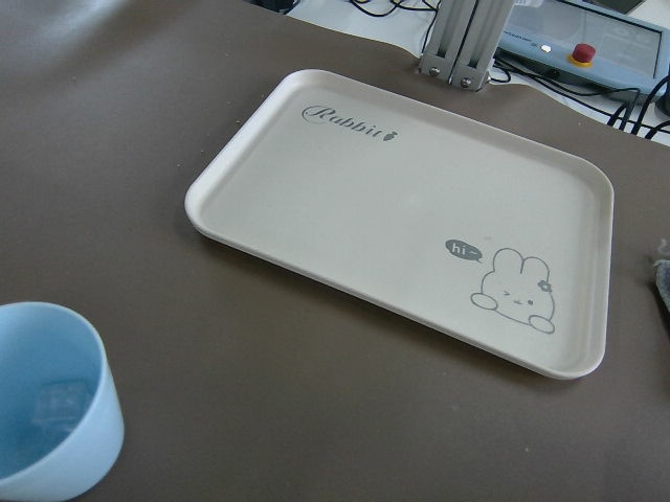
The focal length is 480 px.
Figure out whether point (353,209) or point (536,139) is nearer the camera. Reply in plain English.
Point (353,209) is the nearer one.
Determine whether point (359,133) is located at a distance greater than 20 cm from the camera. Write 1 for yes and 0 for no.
1
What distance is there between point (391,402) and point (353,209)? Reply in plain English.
Looks like 15 cm.
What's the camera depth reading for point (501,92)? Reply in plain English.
Depth: 49 cm.
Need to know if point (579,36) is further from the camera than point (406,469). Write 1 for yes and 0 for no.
1
